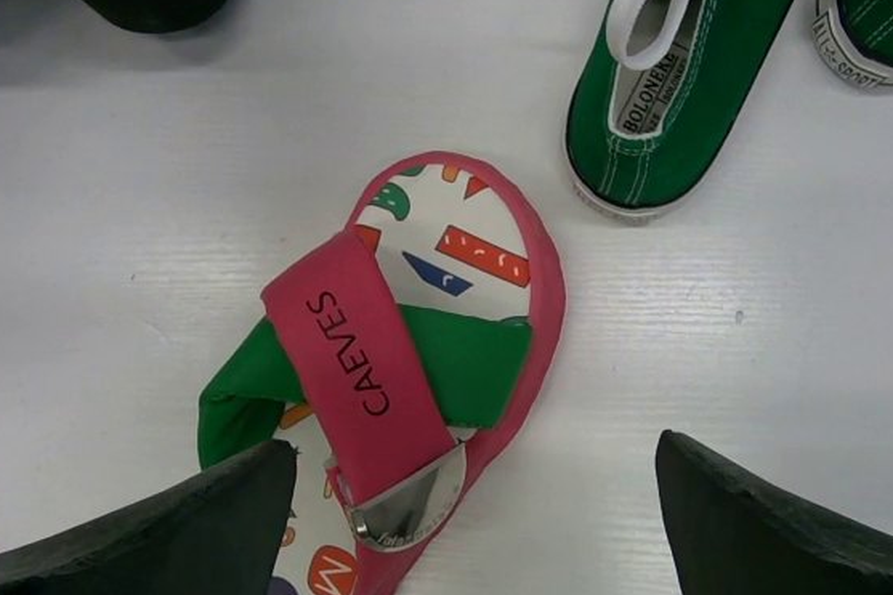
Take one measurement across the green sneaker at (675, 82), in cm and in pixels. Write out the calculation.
Actual size ≈ 6.5 cm
Edges: (595, 44), (738, 113)
Size in pixels = √((738 − 595)² + (113 − 44)²) = 159 px
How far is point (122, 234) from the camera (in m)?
0.307
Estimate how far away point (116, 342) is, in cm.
30.9
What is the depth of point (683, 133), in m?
0.237
